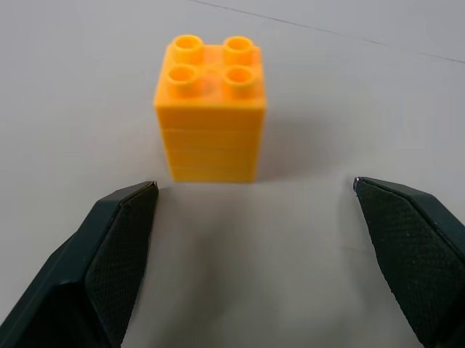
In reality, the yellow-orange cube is 30 mm wide.
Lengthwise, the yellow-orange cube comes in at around 47 mm.
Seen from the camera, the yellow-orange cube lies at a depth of 79 mm.
